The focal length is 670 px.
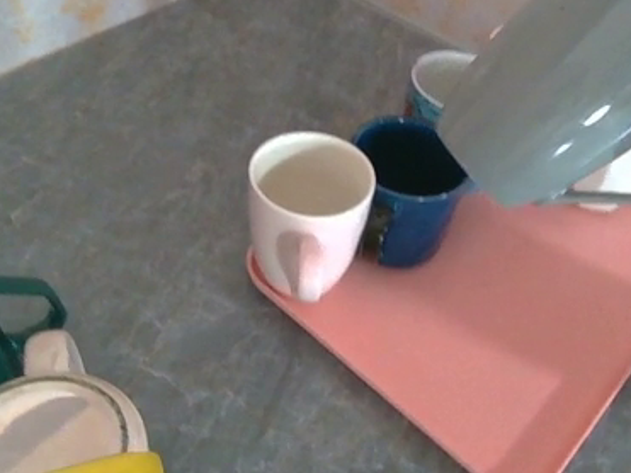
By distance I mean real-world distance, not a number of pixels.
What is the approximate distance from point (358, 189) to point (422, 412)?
0.15 meters

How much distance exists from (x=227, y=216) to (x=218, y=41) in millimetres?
255

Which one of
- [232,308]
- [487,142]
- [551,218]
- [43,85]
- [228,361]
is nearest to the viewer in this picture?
[487,142]

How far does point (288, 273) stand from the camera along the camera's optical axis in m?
0.45

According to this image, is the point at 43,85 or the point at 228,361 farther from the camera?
the point at 43,85

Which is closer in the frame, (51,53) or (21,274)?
(21,274)

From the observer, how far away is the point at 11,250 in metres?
0.51

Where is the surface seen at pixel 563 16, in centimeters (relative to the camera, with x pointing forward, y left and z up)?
(25.3, -9.8, 8.7)

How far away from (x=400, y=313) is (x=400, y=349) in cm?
3.1

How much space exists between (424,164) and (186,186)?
0.644ft

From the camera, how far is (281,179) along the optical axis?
0.46m

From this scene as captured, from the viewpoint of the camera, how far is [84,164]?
0.57 metres

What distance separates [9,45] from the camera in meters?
0.64

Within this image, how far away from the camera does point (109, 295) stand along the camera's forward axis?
0.49 metres

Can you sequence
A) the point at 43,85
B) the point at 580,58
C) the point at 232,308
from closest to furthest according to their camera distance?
the point at 580,58 → the point at 232,308 → the point at 43,85

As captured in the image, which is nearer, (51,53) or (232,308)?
(232,308)

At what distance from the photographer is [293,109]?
648mm

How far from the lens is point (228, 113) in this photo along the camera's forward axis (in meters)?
0.64

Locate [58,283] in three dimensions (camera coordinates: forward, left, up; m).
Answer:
(0.490, 0.178, -0.032)

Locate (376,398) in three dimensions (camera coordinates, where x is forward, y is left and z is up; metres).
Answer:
(0.447, -0.041, -0.108)

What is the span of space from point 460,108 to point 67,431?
21.7cm

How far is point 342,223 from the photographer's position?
16.33 inches
